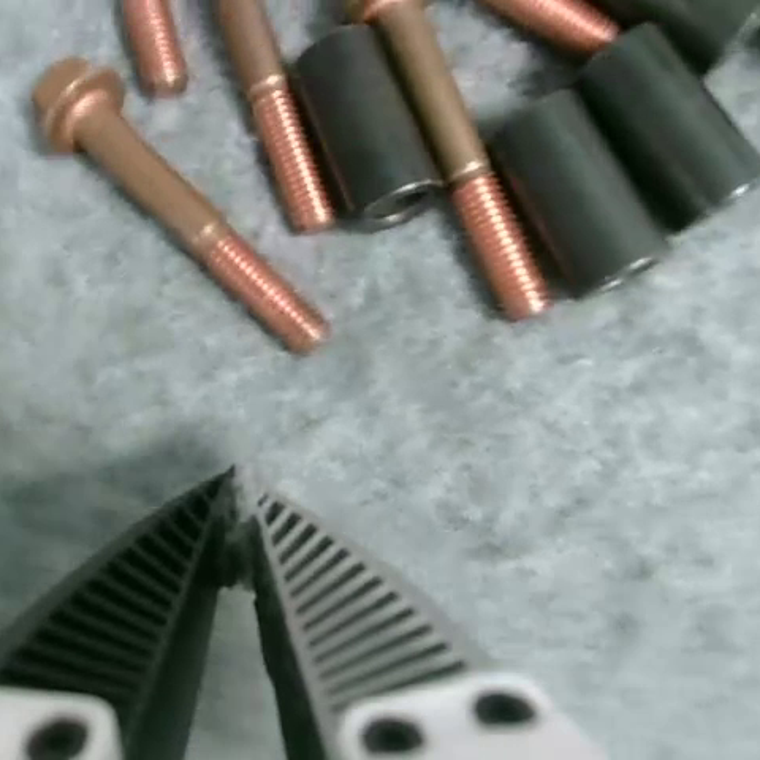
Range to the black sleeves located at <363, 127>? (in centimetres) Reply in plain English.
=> From the viewpoint of this photo, the black sleeves located at <363, 127> is 12.7 cm away.
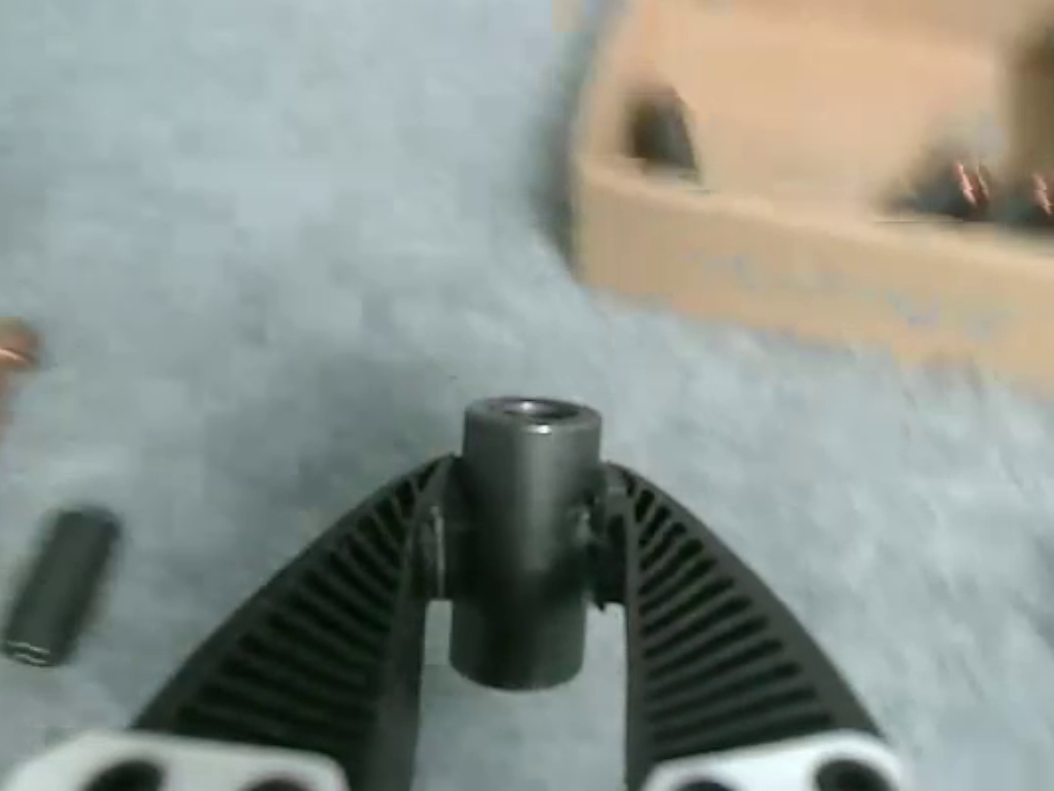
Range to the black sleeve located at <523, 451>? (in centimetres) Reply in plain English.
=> From the viewpoint of this photo, the black sleeve located at <523, 451> is 11.0 cm away.
